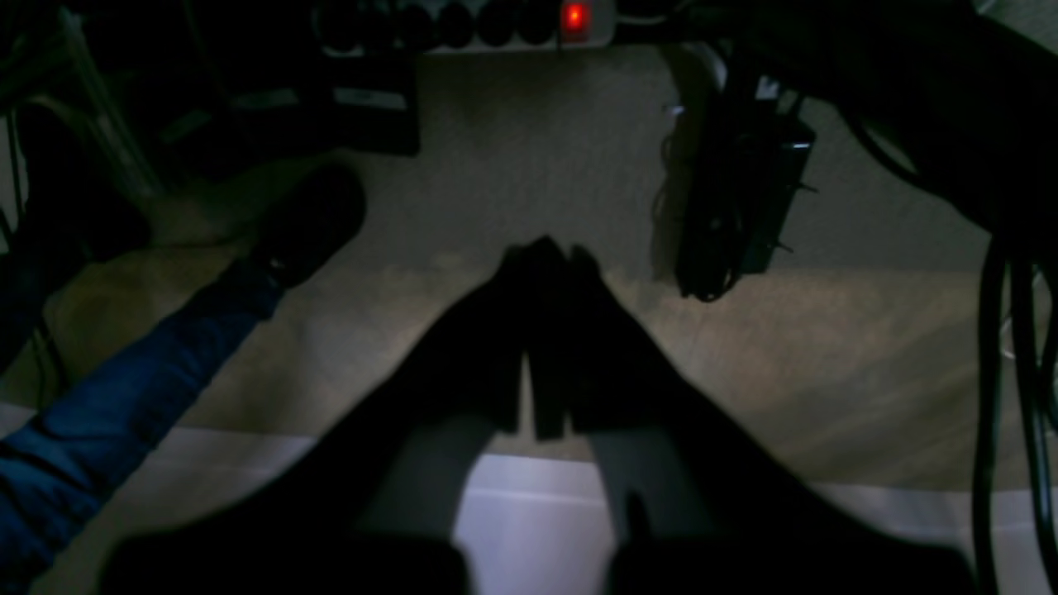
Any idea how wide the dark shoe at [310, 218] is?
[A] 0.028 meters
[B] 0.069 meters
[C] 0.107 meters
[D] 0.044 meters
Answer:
[C]
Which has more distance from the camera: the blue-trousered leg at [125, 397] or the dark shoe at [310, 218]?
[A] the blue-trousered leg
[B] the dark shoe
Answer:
[B]
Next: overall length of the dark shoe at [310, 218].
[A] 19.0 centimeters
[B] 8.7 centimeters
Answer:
[A]
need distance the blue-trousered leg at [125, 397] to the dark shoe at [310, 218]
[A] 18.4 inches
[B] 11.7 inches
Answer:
[B]
